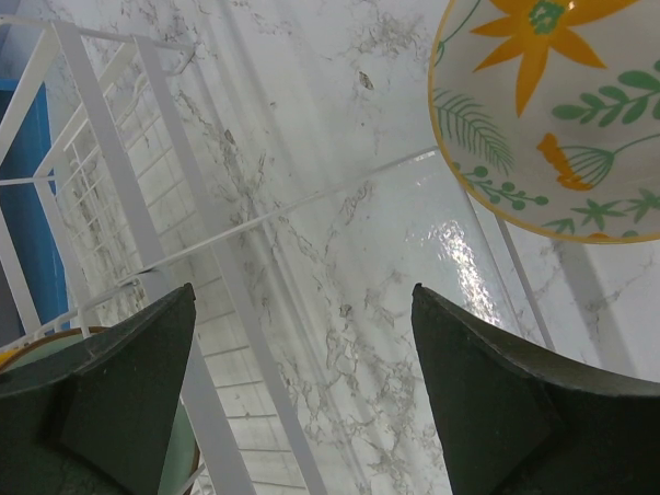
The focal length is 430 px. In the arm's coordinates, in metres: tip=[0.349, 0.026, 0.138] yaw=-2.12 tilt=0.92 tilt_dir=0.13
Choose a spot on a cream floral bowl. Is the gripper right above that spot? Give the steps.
Cream floral bowl: pixel (544, 71)
Spot straight below the gripper: (443, 239)
Offset right in the picture ~ 0.048 m
Offset up in the picture ~ 0.083 m
Picture right, in the arm's axes = (cos(yaw), sin(yaw)) = (cos(-2.12), sin(-2.12)) = (-0.522, -0.853)
Picture up, in the arm's axes = (-sin(yaw), cos(yaw)) = (0.853, -0.522)
Move = offset right * picture right + offset up * picture up = 0.048 * (-0.522, -0.853) + 0.083 * (0.853, -0.522) = (0.046, -0.084) m
New position = tip + move = (0.349, 0.026) + (0.046, -0.084) = (0.395, -0.058) m
Distance to move = sqrt(0.046**2 + (-0.084)**2) = 0.096 m
Lined up (within 0.02 m)? 0.096 >= 0.02, so no
